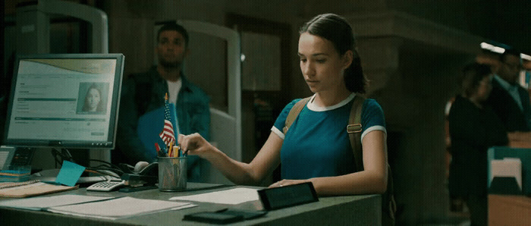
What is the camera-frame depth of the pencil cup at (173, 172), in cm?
144.1
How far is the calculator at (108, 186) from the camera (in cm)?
148.5
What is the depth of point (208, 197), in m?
1.331
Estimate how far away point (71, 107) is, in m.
1.719
